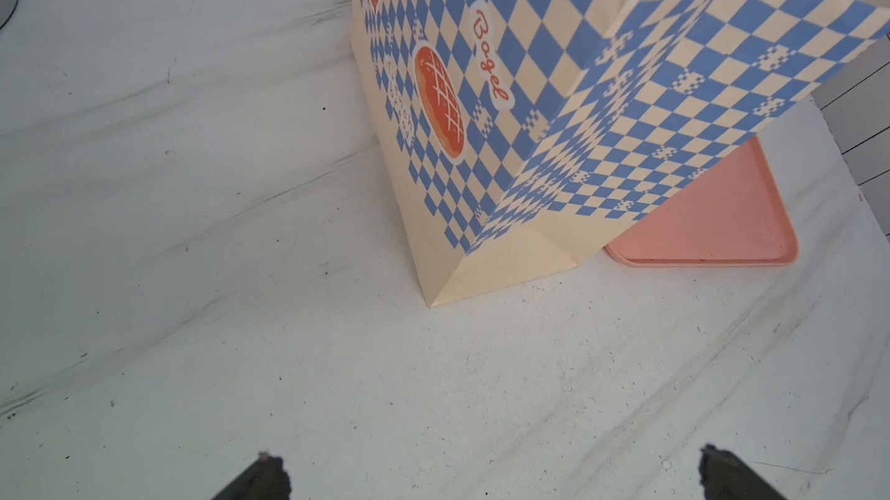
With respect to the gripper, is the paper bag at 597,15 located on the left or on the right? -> right
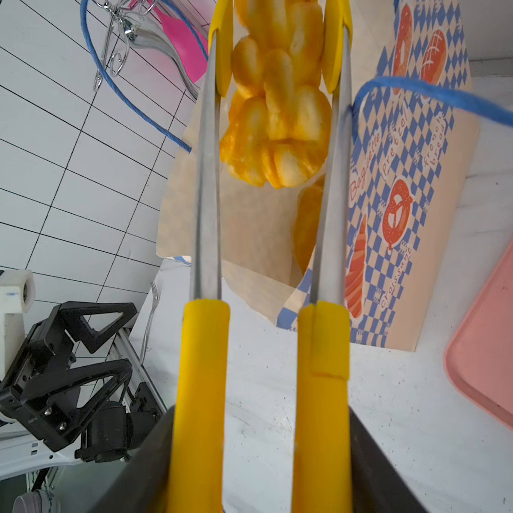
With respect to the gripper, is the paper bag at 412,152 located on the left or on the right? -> right
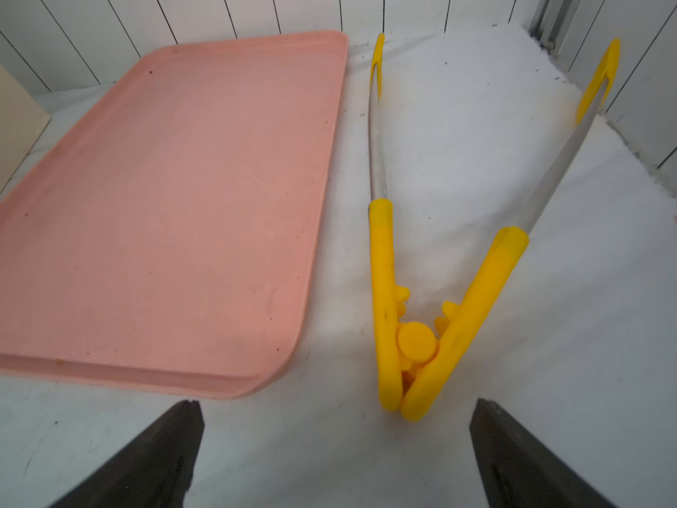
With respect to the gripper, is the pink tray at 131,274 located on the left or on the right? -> left
